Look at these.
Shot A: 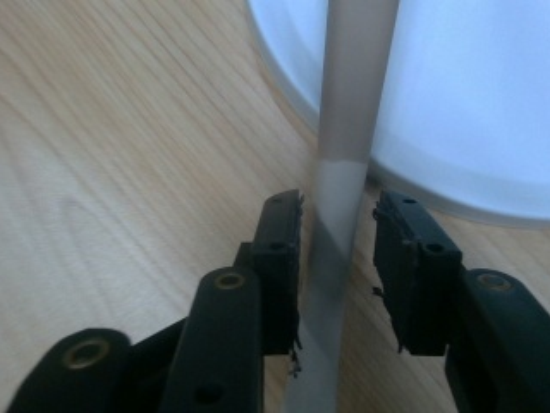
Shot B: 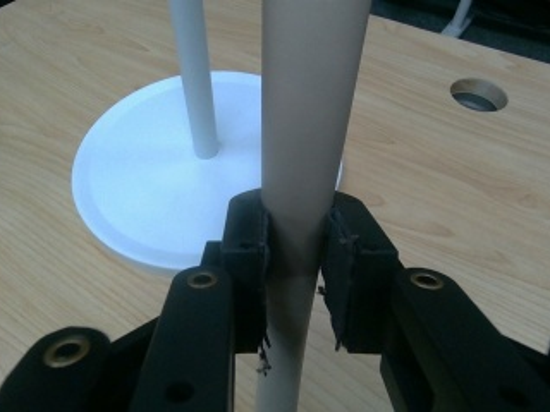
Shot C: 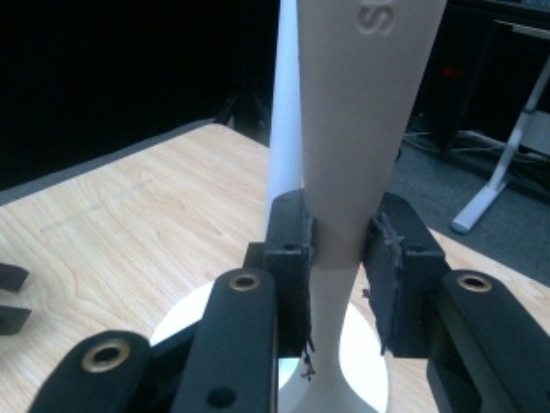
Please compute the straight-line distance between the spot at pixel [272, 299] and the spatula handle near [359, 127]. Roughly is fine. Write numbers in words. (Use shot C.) Three centimetres.
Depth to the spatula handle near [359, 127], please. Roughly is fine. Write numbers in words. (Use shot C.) Seven centimetres.
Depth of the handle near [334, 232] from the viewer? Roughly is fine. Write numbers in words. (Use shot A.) Nine centimetres.
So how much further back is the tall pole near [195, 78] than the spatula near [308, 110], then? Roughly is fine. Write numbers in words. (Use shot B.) Seventeen centimetres.
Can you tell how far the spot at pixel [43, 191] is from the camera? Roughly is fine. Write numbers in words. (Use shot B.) Twenty-eight centimetres.
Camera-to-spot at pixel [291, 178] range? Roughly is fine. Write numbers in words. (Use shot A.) Thirteen centimetres.
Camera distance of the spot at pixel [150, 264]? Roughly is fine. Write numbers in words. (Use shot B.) Twenty-four centimetres.
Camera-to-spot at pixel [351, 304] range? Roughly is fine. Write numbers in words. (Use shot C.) Thirty-nine centimetres.
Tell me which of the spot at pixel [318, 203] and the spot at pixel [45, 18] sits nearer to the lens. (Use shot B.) The spot at pixel [318, 203].
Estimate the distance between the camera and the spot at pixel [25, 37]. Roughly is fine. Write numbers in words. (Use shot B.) Forty-one centimetres.
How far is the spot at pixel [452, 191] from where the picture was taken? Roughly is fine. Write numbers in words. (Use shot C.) One hundred sixty-five centimetres.
